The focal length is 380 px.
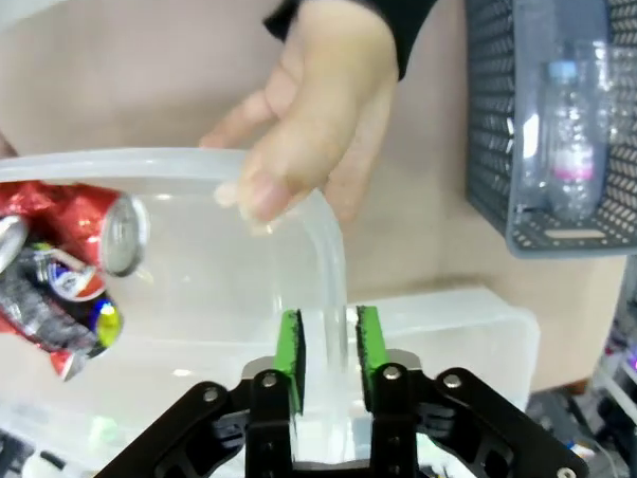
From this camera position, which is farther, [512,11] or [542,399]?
[542,399]

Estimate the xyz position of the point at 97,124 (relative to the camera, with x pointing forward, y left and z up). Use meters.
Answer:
(0.367, 0.246, 0.129)

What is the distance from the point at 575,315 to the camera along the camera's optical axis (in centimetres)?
45.9

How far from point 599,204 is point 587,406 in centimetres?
200.0

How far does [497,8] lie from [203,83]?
11.27 inches

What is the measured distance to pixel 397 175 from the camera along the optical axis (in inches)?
15.46

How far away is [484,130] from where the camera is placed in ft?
1.096

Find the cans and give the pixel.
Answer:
[72,245]

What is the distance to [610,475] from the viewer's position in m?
1.582

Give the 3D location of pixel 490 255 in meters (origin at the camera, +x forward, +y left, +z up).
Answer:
(0.426, -0.204, -0.019)

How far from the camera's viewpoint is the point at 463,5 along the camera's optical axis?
0.328 metres

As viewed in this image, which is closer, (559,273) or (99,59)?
(99,59)

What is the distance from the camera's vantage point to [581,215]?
0.365 meters

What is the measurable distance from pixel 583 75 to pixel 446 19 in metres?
0.179

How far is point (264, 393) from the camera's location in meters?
0.099

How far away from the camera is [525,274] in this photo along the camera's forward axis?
1.428 feet

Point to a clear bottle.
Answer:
(565, 122)

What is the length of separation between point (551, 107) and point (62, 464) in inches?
37.78
